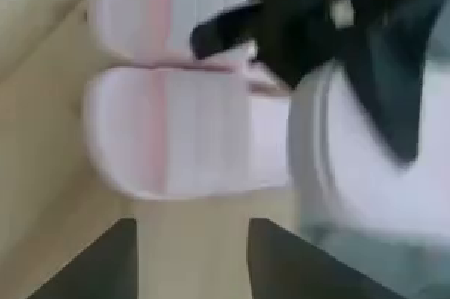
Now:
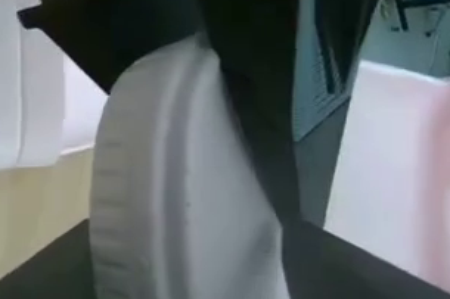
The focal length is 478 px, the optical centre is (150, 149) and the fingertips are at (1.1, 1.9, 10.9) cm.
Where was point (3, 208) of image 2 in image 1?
[210, 225]
